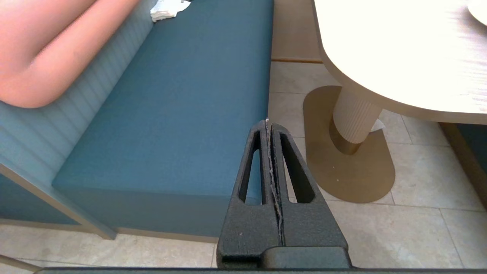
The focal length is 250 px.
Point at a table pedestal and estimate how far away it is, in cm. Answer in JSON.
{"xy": [349, 159], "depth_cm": 112.6}
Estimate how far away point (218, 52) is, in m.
0.851
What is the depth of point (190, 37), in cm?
91.9
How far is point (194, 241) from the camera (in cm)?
92.0
